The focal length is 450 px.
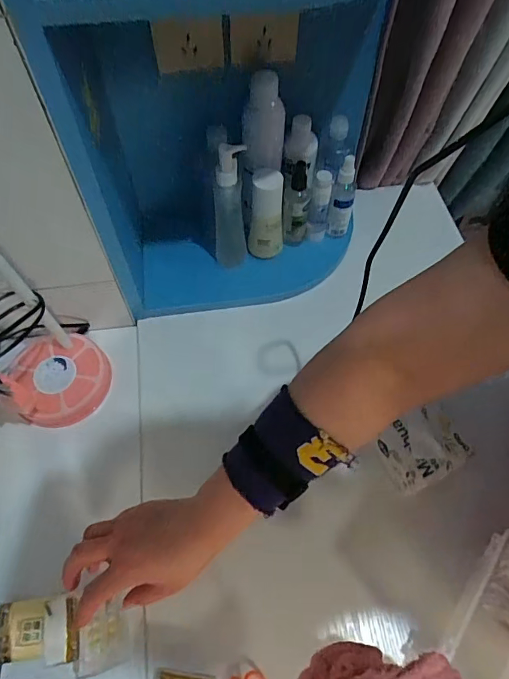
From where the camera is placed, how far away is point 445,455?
498mm

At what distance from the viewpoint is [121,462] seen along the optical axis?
1.797 ft

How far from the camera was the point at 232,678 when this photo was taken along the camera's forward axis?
1.462ft

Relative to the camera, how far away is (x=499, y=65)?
0.567 meters

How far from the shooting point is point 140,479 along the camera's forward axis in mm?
525

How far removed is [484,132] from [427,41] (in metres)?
0.225

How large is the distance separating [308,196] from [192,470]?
404 mm

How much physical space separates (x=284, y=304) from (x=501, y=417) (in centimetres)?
32.4

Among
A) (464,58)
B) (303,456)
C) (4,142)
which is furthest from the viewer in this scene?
(464,58)

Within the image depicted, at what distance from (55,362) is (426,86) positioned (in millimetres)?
614

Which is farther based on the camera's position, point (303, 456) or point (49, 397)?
point (49, 397)

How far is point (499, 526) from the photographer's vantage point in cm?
49.2

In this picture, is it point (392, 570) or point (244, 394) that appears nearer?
point (392, 570)

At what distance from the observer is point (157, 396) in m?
0.583

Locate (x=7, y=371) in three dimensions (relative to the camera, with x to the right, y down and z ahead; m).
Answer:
(-0.332, 0.042, 0.600)

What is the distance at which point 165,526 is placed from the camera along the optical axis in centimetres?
39.5

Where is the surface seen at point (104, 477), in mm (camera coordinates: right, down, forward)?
(-184, 169, 548)

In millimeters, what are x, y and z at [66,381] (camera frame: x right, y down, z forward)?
(-248, 56, 589)

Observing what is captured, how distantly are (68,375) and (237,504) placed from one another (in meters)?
0.316

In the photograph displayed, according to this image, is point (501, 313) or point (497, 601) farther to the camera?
point (497, 601)

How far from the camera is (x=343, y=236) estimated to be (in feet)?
2.347

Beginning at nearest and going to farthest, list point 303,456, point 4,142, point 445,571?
point 303,456 < point 4,142 < point 445,571

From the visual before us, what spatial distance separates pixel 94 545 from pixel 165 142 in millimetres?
491
